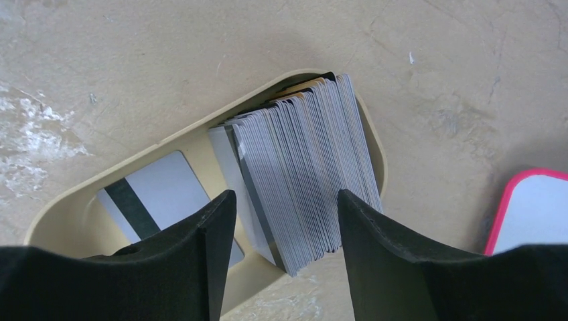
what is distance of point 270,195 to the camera 146 millimeters
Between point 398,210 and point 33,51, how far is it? 261 millimeters
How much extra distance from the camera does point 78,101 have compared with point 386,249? 86 millimeters
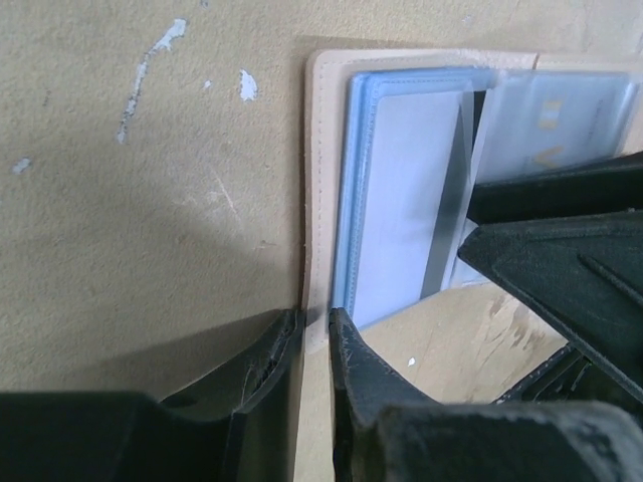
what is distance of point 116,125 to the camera 96 millimeters
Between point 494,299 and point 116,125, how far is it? 233 millimeters
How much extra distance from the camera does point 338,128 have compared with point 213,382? 48 millimeters
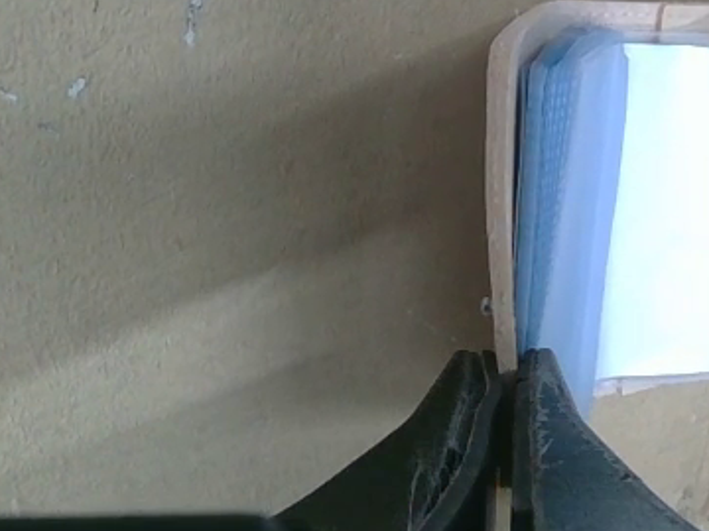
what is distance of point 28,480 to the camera 173 millimeters
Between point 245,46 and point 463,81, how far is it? 46 millimeters
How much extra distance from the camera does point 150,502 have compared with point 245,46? 27 millimeters
